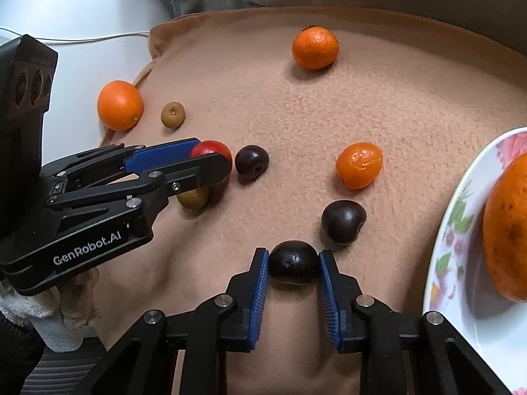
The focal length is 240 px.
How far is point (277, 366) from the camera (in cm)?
11.4
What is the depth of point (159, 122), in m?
0.210
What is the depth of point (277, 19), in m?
0.192
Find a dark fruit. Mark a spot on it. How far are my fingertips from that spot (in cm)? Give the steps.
Where the fingertips would meet: pixel (295, 263), depth ≈ 12.9 cm
Dark fruit: pixel (294, 267), depth ≈ 11.0 cm
Ahead = object depth - fingertip depth = 11.0 - 12.9 = -1.9 cm
Right of the fingertips ≈ -0.1 cm
Down from the fingertips ≈ -0.3 cm
Total distance = √(ahead² + right² + down²) = √((-1.9)² + (-0.1)² + (-0.3)²) = 1.9 cm
